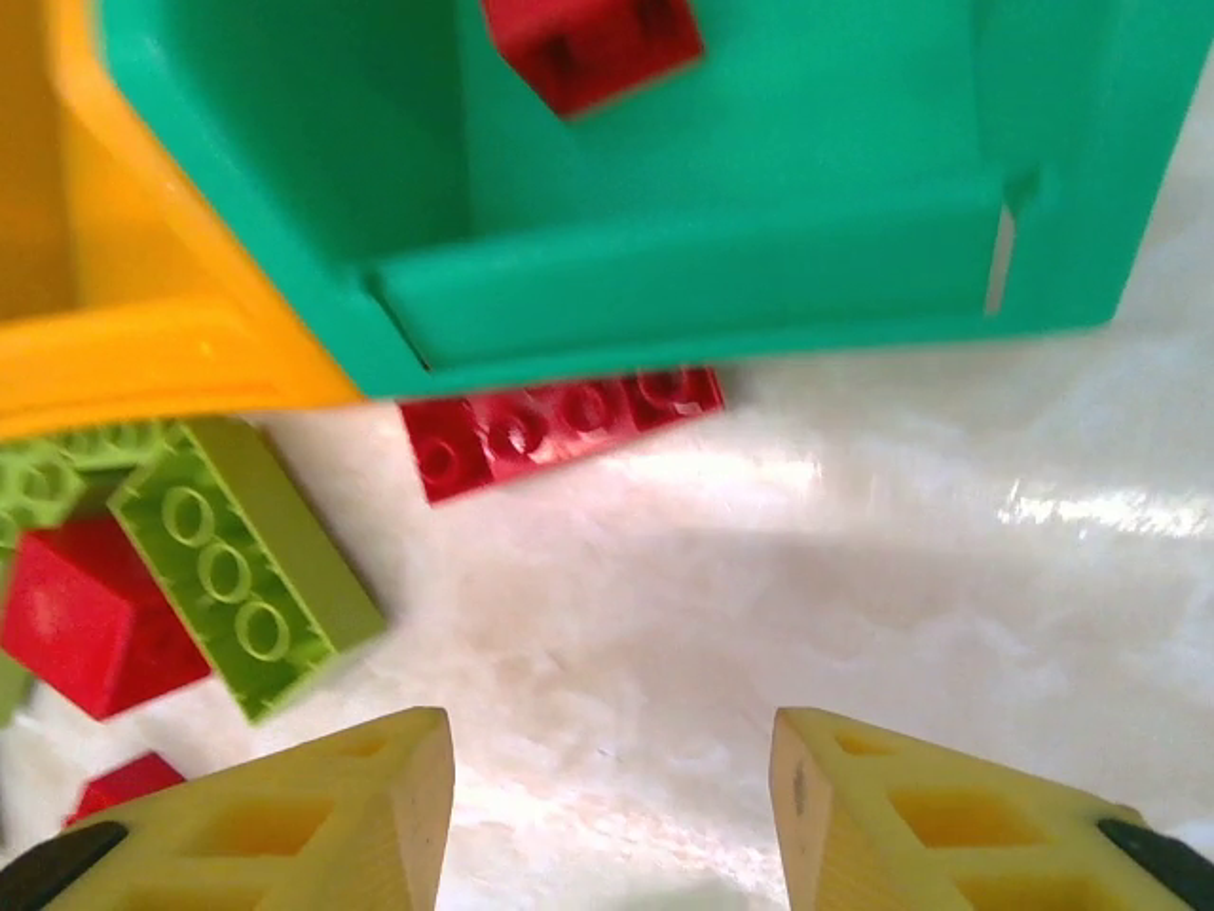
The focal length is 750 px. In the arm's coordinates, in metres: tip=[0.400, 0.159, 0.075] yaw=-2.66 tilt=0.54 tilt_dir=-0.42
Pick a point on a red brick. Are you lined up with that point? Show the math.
Red brick: pixel (95, 619)
Going straight down, the gripper lands at: (718, 624)
Gap right in the image ≈ -0.136 m
Gap up in the image ≈ -0.001 m
Image right, in the arm's axes = (cos(yaw), sin(yaw)) = (cos(-2.66), sin(-2.66)) = (-0.886, -0.463)
Image up, in the arm's axes = (-sin(yaw), cos(yaw)) = (0.463, -0.886)
Move = gap right × image right + gap up × image up = -0.136 × (-0.886, -0.463) + (-0.001) × (0.463, -0.886) = (0.120, 0.064) m
New position = tip + move = (0.400, 0.159) + (0.120, 0.064) = (0.520, 0.223) m
Distance to move = √(0.120² + 0.064²) = 0.136 m
Lined up (within 0.02 m)? 0.136 ≥ 0.02, so no
